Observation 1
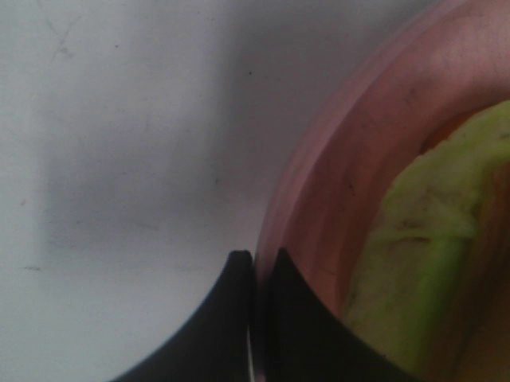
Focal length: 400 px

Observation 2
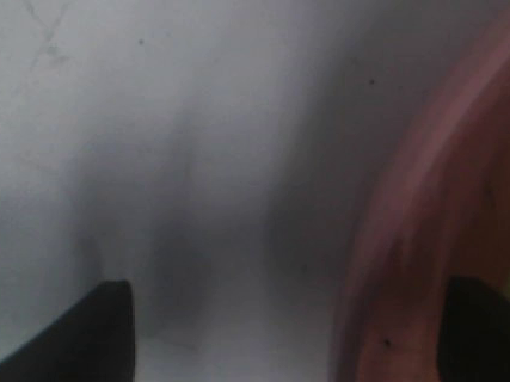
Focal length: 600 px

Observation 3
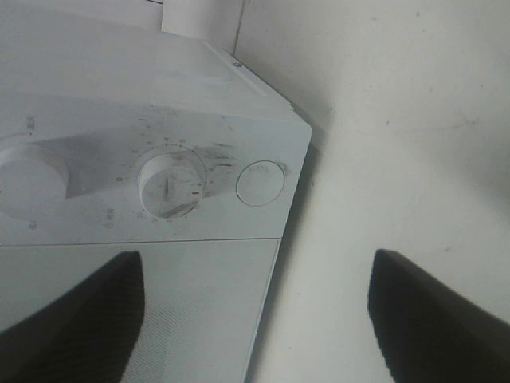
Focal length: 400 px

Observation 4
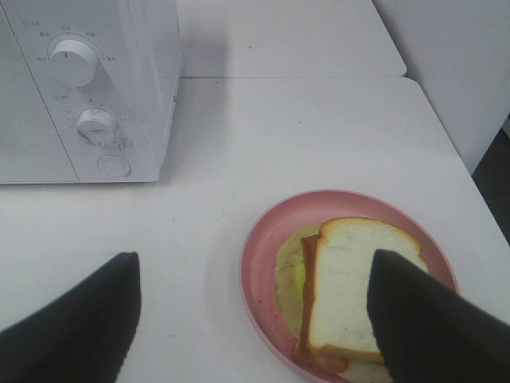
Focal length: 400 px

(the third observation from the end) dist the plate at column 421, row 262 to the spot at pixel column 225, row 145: 5.0 cm
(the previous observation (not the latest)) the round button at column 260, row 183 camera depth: 27.1 cm
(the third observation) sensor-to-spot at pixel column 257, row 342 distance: 37.3 cm
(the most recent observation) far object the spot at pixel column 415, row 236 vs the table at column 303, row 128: the table at column 303, row 128
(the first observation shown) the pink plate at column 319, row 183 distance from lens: 12.4 cm
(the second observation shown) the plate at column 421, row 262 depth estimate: 12.9 cm
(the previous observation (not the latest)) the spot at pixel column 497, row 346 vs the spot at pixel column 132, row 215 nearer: the spot at pixel column 497, row 346
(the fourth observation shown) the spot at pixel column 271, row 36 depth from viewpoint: 75.3 cm
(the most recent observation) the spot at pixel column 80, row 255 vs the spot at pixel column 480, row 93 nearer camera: the spot at pixel column 80, row 255
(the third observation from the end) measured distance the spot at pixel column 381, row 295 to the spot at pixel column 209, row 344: 4.0 cm
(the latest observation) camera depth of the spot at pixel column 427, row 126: 58.8 cm
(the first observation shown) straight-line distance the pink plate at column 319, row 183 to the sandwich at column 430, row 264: 4.2 cm
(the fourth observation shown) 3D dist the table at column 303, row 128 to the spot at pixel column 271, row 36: 26.6 cm
